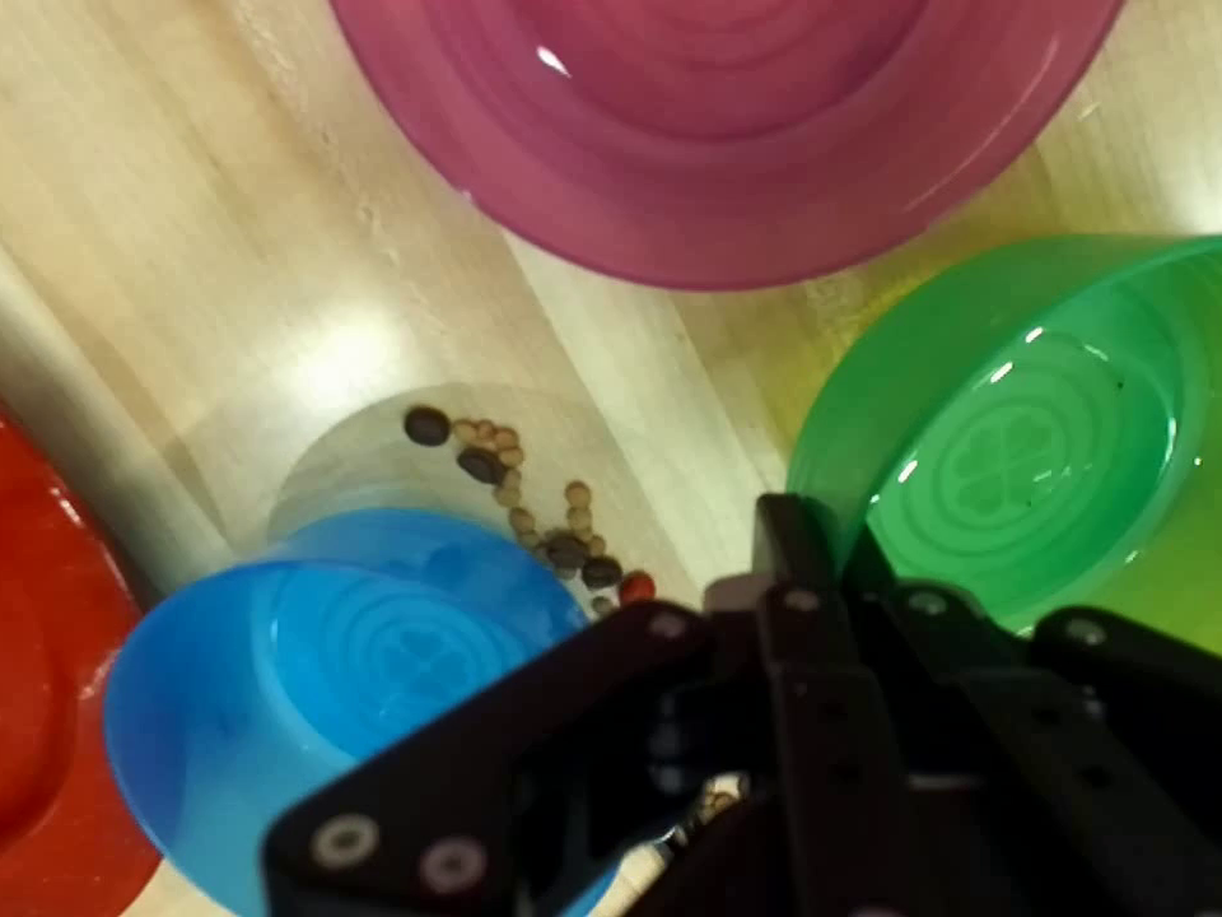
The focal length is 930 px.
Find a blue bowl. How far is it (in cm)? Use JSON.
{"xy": [307, 653], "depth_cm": 24.4}
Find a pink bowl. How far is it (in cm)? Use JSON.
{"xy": [714, 144], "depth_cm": 18.3}
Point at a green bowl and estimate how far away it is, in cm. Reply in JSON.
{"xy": [1133, 428], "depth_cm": 20.4}
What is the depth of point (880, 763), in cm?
8.8
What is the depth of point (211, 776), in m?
0.23
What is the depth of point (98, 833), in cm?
26.2
